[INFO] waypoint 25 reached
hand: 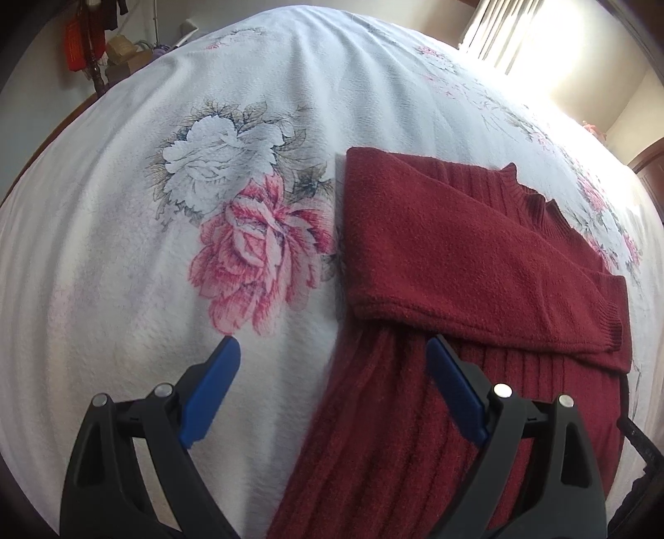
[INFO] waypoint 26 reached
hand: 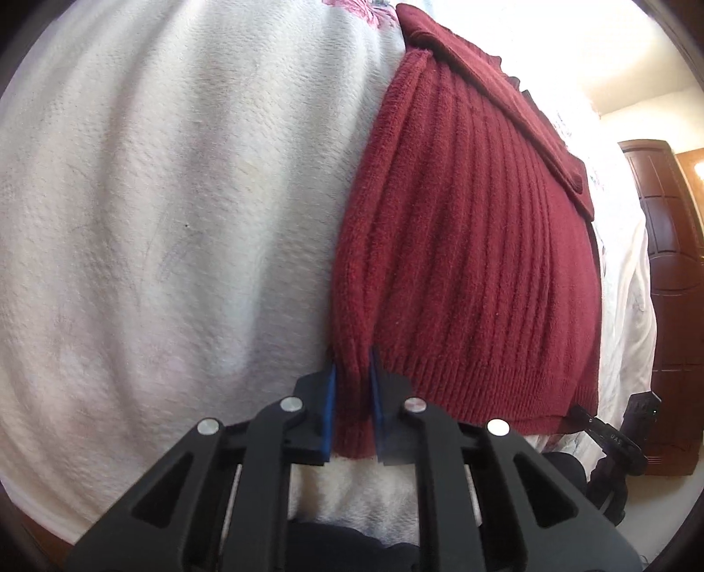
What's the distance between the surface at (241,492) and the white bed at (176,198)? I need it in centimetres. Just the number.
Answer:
11.1
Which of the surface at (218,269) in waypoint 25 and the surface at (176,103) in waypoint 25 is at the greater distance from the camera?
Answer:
surface at (176,103) in waypoint 25
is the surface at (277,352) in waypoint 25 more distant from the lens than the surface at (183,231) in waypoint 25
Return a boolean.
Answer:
false
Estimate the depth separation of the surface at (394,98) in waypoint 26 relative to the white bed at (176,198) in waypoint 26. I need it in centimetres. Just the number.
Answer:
5.7
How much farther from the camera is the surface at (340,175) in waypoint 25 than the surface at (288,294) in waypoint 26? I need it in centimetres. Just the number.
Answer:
10.4
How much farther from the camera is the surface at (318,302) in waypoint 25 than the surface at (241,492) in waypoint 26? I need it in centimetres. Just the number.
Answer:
11.5
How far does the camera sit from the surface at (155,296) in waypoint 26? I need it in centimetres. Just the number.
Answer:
8.9
